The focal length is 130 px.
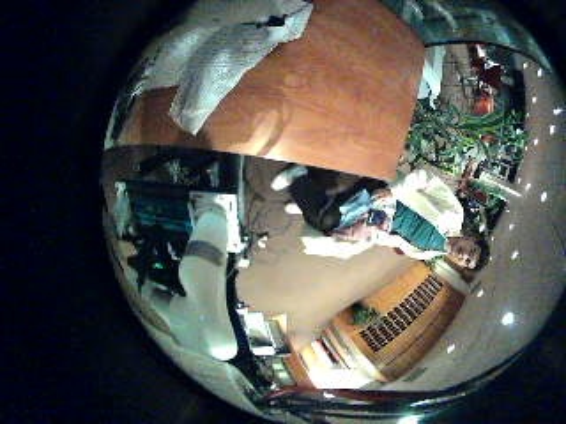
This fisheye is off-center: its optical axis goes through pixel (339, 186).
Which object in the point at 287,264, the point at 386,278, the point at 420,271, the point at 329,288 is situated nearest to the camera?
the point at 287,264

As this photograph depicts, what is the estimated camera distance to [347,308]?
123.25 inches

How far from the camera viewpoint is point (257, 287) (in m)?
1.300

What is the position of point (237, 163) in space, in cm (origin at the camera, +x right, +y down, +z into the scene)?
(-53.5, -12.2, 58.7)

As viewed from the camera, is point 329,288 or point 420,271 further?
point 420,271

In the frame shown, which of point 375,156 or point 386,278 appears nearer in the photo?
point 375,156

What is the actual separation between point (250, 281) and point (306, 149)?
189.4 centimetres

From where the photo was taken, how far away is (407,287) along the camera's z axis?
144.08 inches

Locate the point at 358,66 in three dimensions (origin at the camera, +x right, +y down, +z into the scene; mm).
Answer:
(46, -294, 251)

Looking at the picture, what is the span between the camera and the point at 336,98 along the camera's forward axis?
0.866 feet

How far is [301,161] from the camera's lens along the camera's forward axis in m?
0.283

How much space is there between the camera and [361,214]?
2.034 feet

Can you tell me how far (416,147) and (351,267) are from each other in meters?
2.241

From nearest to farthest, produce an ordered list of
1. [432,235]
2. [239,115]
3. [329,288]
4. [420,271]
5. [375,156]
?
[239,115] < [375,156] < [432,235] < [329,288] < [420,271]

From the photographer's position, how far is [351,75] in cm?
25.4

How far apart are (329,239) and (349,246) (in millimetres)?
105

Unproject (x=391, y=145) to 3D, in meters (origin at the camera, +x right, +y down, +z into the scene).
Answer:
(0.169, -0.132, 0.401)

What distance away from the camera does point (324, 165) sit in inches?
12.36

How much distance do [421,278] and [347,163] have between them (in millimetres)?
5856

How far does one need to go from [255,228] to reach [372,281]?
342.8cm

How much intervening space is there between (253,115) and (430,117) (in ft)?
2.700

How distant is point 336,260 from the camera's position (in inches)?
72.24

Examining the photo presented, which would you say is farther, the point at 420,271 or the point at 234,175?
the point at 420,271
